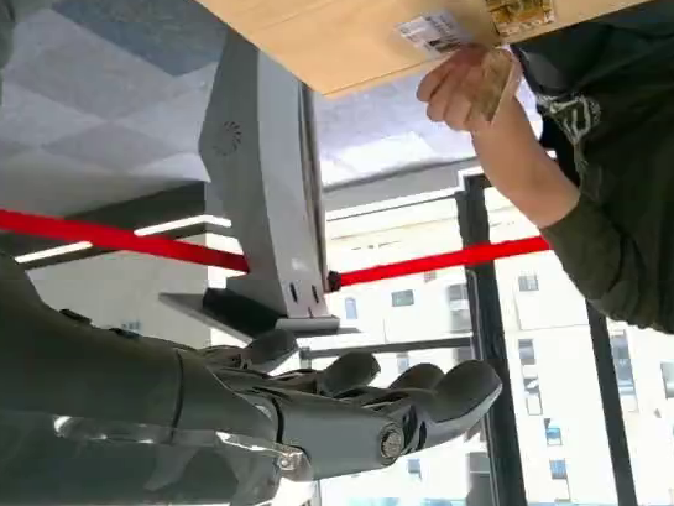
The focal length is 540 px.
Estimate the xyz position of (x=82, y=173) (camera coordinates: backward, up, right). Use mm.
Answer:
(-3090, 455, -1458)

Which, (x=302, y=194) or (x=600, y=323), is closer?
(x=302, y=194)

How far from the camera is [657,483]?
2.76 metres

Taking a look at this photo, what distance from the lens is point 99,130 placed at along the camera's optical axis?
253.6 cm

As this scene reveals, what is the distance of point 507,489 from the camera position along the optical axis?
312.5cm

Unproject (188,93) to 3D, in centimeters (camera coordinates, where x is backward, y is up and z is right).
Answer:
(-226.3, 67.5, -62.5)

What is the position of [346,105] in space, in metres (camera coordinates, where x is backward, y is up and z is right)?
(-2.522, 0.697, 0.049)

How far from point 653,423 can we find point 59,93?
10.762 ft

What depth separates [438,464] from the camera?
3.39m

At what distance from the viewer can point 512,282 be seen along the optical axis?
3.28 meters

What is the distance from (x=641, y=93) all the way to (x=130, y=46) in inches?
66.35

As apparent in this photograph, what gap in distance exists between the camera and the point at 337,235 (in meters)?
4.12

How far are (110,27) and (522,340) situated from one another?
267.4 centimetres

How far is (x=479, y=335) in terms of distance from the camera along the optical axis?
3.30m

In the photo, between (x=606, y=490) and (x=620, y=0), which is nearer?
(x=620, y=0)

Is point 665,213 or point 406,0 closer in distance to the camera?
point 406,0

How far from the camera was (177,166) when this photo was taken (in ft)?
10.20

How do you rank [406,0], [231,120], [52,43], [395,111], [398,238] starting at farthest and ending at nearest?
1. [398,238]
2. [395,111]
3. [52,43]
4. [231,120]
5. [406,0]

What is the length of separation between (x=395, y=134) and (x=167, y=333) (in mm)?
1818

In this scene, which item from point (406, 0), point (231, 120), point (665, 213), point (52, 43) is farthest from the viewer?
point (52, 43)

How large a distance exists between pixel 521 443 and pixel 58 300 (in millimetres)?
3248

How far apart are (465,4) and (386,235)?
3.44 m

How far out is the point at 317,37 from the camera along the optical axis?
1.718 feet
